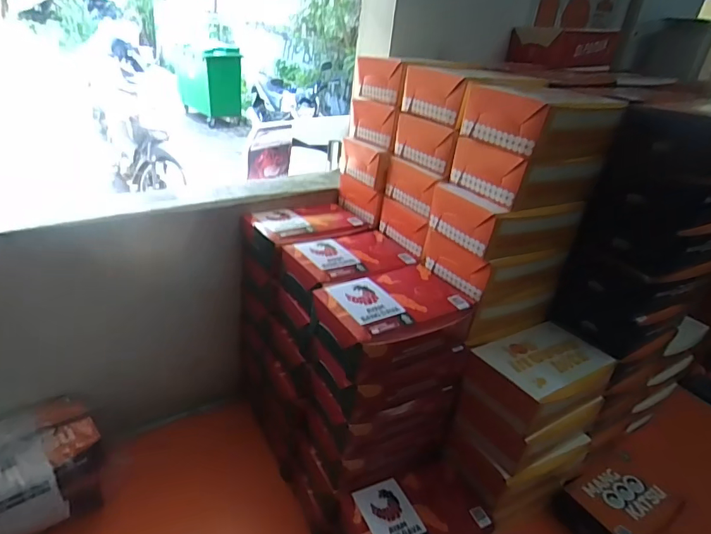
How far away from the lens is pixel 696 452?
111.0 cm

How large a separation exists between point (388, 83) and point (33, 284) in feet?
1.868

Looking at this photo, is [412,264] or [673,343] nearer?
[412,264]

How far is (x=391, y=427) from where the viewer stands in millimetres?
613

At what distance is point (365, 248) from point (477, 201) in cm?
19.1

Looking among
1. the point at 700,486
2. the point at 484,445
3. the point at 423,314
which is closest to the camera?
the point at 423,314

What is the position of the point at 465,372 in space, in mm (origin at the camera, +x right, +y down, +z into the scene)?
(148, 142, 636)

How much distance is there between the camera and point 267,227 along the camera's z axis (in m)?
0.712

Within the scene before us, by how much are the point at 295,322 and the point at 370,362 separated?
0.576 ft

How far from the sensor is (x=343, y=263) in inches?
25.61

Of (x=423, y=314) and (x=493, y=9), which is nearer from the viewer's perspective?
(x=423, y=314)

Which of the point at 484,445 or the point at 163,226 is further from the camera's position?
the point at 163,226

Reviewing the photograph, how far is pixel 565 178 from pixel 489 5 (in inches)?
19.26

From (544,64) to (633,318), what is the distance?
20.58 inches

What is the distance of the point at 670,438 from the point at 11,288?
1398 mm

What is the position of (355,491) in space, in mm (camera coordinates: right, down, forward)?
(0, 297, 628)

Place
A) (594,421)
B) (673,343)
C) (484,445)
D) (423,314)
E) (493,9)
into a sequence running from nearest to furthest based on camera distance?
(423,314), (484,445), (594,421), (673,343), (493,9)

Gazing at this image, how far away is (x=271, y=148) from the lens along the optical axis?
107.01 inches

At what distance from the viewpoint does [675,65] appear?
3.860 ft

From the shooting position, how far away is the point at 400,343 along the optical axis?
54.1 centimetres

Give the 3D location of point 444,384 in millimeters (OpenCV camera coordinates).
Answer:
(118, 156, 628)

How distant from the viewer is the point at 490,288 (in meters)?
0.599

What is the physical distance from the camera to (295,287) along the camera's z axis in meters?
0.656
